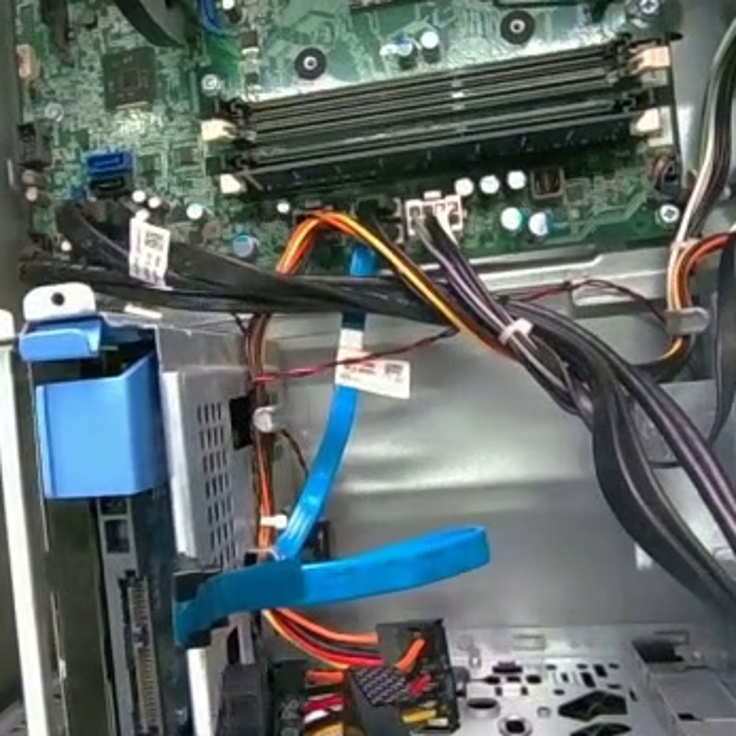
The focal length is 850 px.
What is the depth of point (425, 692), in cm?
18.3
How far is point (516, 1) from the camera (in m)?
0.297
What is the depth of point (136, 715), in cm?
19.4
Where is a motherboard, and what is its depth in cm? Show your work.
Location: (264, 41)
Edge pixels: (18, 63), (667, 63)
Size in pixels = 667 - 18 = 649 px
Real size ≈ 23.9 cm
Distance = focal length × real size / size in pixels = 850 × 23.9 / 649 = 31.3 cm
